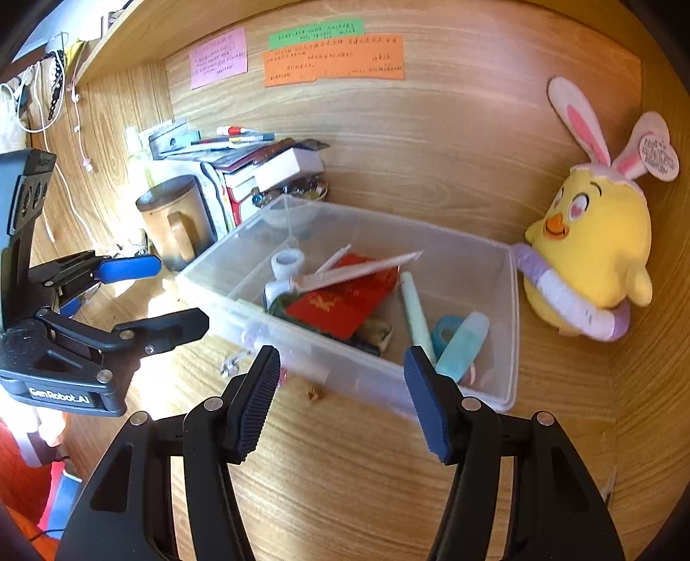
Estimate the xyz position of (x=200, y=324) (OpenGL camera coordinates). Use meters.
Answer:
(-0.074, -0.020, -0.128)

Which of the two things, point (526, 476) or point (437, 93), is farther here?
point (437, 93)

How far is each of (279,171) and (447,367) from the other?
297mm

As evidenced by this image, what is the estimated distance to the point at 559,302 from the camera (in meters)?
0.161

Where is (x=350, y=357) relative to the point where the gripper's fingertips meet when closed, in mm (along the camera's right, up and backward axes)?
(5, -2, -14)

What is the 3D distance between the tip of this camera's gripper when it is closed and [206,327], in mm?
75

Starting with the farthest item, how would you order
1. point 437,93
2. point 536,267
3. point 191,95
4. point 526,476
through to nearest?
point 191,95
point 437,93
point 536,267
point 526,476

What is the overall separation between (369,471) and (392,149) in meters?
0.351

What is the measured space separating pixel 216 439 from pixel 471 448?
7.0 centimetres

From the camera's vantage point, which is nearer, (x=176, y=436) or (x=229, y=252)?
(x=176, y=436)

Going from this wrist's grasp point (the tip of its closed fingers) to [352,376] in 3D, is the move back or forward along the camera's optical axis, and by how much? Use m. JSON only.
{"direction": "forward", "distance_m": 0.030}

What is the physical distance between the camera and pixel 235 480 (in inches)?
5.74

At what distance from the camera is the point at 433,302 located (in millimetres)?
266

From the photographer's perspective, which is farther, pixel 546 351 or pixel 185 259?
pixel 185 259

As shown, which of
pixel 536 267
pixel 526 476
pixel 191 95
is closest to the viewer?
pixel 526 476

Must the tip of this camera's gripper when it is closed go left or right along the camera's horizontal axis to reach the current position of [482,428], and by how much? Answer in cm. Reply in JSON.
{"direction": "right", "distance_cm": 4.0}

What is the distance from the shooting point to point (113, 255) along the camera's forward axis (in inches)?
14.71

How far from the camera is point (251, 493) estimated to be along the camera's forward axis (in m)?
0.139

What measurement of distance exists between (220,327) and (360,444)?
15.6 cm

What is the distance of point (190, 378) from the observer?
210 mm

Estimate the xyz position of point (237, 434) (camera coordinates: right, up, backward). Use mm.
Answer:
(-29, -42, -64)

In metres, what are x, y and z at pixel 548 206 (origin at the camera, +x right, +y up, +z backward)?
(0.271, 0.104, -0.256)

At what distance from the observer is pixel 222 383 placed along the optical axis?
209mm

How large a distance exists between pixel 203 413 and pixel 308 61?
15.60 inches

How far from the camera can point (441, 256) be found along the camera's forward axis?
0.824ft

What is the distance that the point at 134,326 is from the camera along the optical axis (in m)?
0.096

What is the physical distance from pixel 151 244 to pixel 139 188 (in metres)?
0.119
